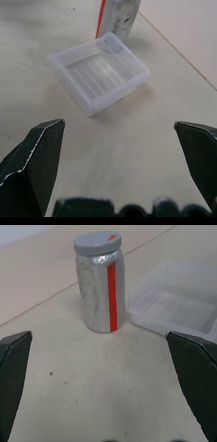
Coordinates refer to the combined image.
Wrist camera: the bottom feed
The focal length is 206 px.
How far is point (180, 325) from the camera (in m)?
0.23
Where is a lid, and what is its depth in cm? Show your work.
Position in the image: (96, 242)
Endpoints: (74, 246), (120, 241)
Span in pixels = √((120 − 74)² + (246 − 241)²) = 46 px
Physical span ≈ 4.5 cm
Distance from the camera = focal length × physical span ÷ span in pixels = 206 × 4.5 ÷ 46 = 20.2 cm
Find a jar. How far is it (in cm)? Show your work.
Position in the image: (101, 288)
Endpoints: (96, 232), (107, 332)
Span in pixels = √((107 − 96)² + (332 − 232)²) = 101 px
Physical span ≈ 11.2 cm
Distance from the camera = focal length × physical span ÷ span in pixels = 206 × 11.2 ÷ 101 = 22.8 cm
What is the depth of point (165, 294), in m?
0.29
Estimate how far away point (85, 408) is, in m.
0.18
